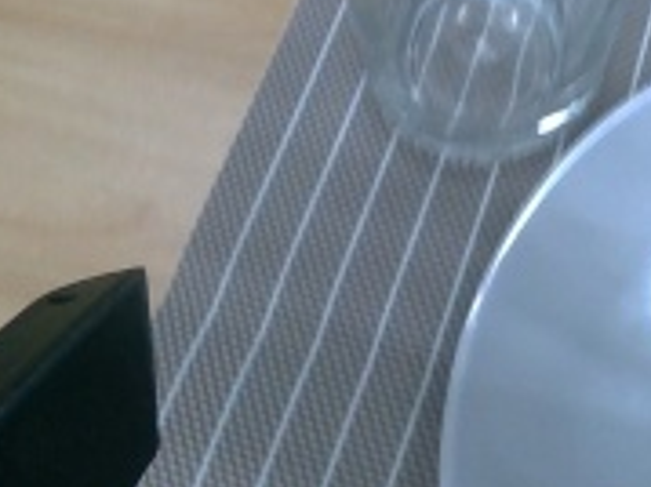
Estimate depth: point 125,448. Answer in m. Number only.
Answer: 0.090
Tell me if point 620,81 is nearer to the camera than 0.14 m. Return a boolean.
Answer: false
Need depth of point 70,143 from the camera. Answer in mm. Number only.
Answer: 207
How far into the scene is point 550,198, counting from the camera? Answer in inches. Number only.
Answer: 6.3
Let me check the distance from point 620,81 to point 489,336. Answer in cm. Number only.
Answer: 7.7
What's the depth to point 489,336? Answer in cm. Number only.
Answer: 15.2
